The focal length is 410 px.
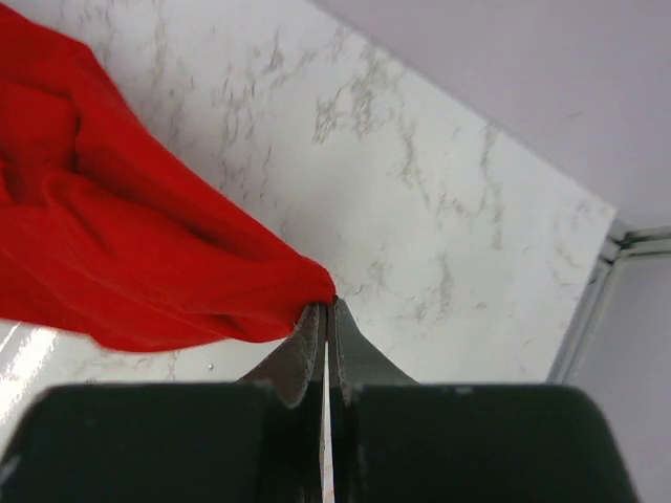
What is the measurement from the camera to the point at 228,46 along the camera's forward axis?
428 millimetres

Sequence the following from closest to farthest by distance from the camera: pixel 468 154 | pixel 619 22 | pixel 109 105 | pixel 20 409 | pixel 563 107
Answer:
pixel 109 105, pixel 619 22, pixel 20 409, pixel 563 107, pixel 468 154

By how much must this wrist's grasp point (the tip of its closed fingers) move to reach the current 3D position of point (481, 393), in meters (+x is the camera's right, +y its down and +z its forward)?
(0.014, -0.009, -0.115)

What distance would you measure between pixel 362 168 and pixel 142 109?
0.760 feet

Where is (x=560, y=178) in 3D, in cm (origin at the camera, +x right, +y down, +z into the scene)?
(27.9, -9.1, 50.1)

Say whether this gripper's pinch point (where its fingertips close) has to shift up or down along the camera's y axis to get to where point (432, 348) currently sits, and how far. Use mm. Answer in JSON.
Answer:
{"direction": "down", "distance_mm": 84}

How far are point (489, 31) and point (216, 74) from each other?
0.887 feet

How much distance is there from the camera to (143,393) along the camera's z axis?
1.34 inches

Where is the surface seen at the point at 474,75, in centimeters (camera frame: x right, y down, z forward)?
(15.0, -18.8, 43.3)

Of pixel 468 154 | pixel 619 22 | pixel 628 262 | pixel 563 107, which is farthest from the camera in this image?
pixel 628 262

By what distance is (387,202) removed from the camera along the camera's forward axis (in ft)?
1.479

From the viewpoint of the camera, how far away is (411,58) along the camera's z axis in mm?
457

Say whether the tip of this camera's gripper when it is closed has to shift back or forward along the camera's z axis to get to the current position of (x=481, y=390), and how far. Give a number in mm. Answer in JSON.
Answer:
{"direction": "back", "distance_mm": 115}

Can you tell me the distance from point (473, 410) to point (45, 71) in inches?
14.45

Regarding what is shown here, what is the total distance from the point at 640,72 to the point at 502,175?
0.167 meters

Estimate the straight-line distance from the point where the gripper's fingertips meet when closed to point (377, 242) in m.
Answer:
0.302

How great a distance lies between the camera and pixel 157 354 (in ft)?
1.277

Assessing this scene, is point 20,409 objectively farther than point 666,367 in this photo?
No

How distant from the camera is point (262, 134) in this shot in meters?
0.428

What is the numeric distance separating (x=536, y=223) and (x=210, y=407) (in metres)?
0.523

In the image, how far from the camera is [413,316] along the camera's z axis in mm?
446

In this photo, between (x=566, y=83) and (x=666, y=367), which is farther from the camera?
(x=666, y=367)

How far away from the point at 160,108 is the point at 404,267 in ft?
0.986

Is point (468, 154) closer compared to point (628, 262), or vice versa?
point (468, 154)

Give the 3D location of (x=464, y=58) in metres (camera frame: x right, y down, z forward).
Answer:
(0.135, -0.200, 0.418)

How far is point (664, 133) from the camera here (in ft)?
1.245

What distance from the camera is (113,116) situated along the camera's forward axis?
279 mm
